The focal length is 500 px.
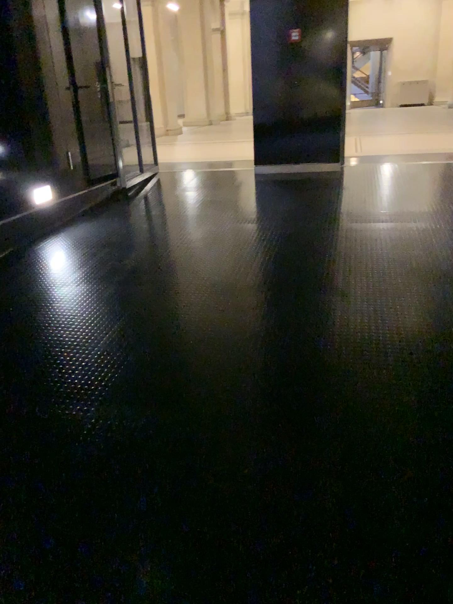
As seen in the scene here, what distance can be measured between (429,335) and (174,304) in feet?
4.56

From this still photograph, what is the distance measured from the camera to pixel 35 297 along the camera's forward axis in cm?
312

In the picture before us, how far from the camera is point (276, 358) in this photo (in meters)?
2.33

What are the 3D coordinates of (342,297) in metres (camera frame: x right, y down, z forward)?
(0.67, 0.01, 2.87)

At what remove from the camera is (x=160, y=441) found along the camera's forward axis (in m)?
1.88

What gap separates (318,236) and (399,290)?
1051mm

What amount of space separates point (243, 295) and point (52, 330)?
1.09 m

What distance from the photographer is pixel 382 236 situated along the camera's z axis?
3760mm

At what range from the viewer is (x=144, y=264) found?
3598 mm

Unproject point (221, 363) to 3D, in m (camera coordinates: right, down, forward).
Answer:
(-0.02, 0.32, 2.33)

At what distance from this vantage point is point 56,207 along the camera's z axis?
15.0ft

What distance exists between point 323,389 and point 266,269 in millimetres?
1361

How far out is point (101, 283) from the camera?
3320 mm

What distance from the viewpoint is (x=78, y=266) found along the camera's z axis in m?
3.61

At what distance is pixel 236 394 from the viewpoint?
2.11 meters

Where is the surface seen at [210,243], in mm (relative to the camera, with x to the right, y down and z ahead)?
(-120, -406, 3891)
